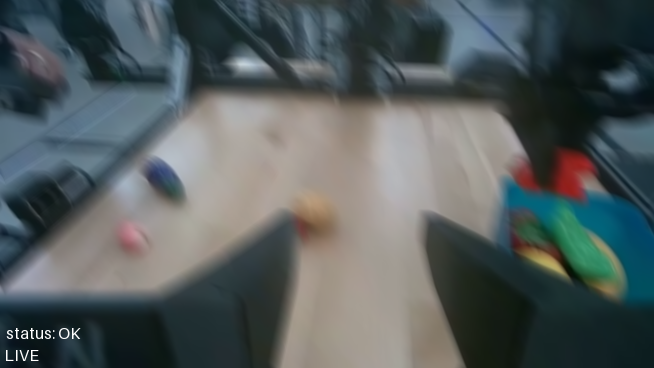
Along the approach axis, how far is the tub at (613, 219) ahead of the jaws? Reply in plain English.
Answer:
8.5 inches along the approach axis.
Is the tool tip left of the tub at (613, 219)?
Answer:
Yes.
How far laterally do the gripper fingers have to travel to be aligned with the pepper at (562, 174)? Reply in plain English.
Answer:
It's 7.3 inches to the right.
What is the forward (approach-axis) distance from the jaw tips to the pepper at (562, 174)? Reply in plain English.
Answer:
Looks like 6.3 inches.
